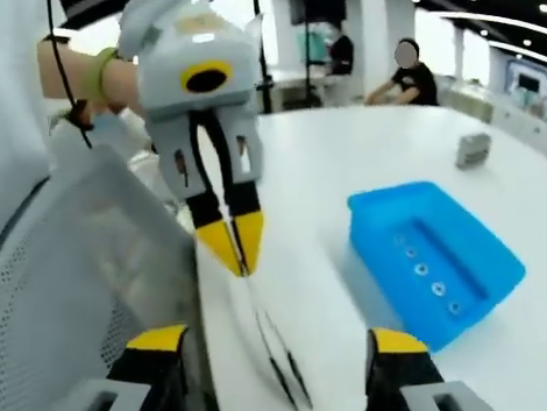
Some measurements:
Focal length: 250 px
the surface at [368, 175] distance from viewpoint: 385mm.
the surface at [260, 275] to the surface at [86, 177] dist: 199mm.
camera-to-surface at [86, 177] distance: 191mm.
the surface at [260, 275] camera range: 234mm.
